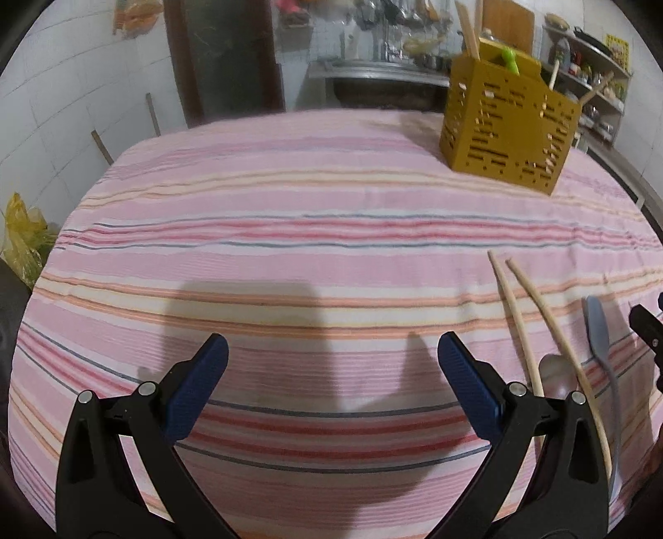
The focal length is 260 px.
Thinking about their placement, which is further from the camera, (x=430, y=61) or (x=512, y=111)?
(x=430, y=61)

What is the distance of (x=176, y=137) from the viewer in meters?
0.332

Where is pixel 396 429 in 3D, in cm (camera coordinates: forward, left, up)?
(9.9, -3.0, -7.7)

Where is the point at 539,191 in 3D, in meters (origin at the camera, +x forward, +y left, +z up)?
(0.227, -0.254, 0.088)

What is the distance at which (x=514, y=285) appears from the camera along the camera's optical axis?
146 millimetres

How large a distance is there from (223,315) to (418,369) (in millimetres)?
112

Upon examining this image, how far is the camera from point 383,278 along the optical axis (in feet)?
0.505

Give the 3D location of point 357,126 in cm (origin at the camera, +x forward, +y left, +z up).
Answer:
(30.3, -3.5, 18.2)

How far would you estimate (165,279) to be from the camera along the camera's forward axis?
15.3 centimetres

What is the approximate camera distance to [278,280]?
0.504ft

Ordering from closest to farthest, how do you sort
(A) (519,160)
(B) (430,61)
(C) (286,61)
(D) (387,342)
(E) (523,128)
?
(D) (387,342)
(E) (523,128)
(A) (519,160)
(B) (430,61)
(C) (286,61)

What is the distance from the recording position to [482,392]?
0.066 meters

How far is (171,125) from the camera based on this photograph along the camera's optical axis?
4.143 ft

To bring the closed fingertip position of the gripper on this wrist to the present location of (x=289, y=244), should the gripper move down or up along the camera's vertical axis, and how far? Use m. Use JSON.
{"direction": "up", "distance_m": 0.049}

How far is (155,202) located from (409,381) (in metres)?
0.269

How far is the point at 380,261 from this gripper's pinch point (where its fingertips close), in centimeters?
5.8

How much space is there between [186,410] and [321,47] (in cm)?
155.3

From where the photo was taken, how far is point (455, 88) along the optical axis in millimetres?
208

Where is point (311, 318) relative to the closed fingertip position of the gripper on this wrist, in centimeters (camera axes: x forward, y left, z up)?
(0.7, 1.1, 0.5)

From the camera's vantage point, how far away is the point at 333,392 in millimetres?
112

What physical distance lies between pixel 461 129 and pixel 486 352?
8.26 inches

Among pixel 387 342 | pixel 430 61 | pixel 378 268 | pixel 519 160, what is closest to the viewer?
pixel 387 342

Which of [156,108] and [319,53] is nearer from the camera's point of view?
[319,53]

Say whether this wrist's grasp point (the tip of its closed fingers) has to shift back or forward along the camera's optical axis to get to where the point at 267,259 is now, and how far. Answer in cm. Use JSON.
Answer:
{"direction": "forward", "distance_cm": 3.4}

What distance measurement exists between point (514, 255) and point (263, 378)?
0.193 meters

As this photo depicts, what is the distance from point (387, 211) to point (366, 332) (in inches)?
3.99

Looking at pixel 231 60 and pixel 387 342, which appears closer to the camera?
pixel 387 342
